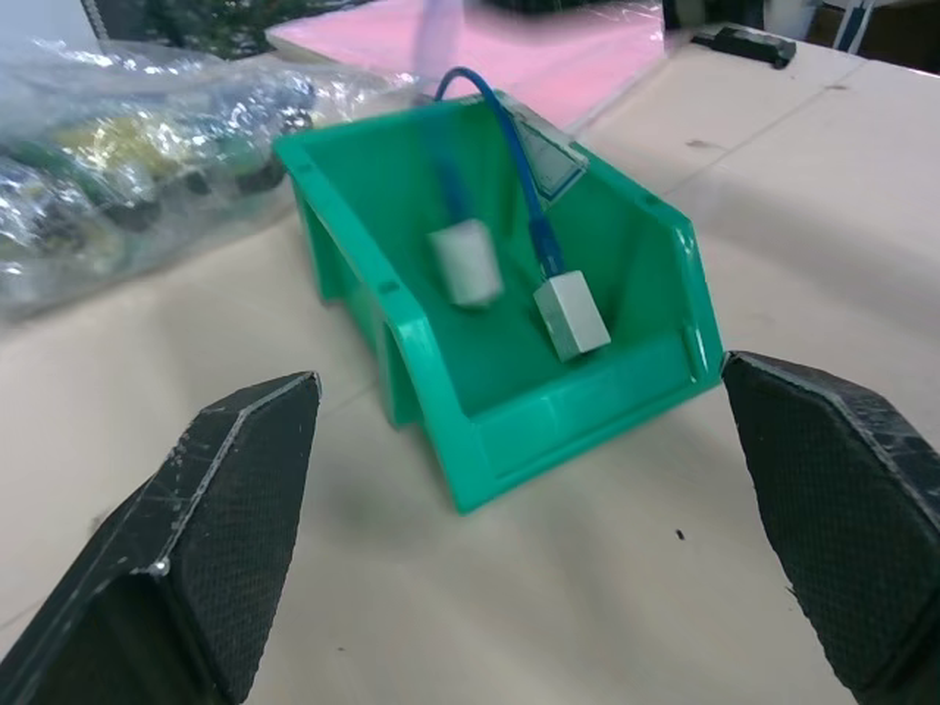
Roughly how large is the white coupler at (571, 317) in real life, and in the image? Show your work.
Physical span ≈ 3.4 cm
Endpoints: (554, 276), (586, 352)
Span in pixels = sqrt((586 - 554)^2 + (352 - 276)^2) = 82 px
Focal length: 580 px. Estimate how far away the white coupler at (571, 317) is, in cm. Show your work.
Depth = focal length * physical span / span in pixels = 580 * 3.4 / 82 = 24.0 cm
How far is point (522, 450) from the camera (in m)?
0.186
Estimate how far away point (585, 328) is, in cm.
23.7
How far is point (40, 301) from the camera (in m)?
0.272
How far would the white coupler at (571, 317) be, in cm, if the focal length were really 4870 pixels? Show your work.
Depth = focal length * physical span / span in pixels = 4870 * 3.4 / 82 = 201.9 cm
